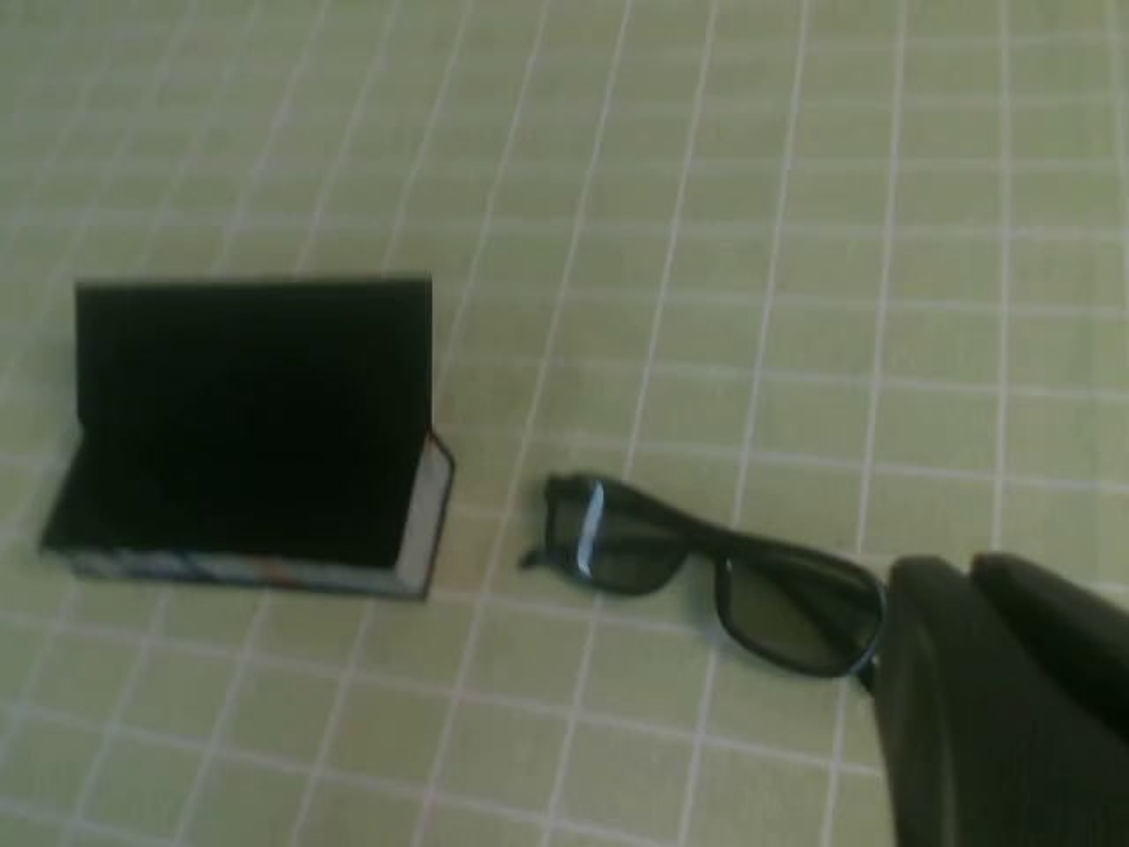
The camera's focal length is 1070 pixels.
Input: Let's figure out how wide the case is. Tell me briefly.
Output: 16.1 cm, roughly.
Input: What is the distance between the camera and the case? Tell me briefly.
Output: Roughly 45.5 cm from the viewpoint.
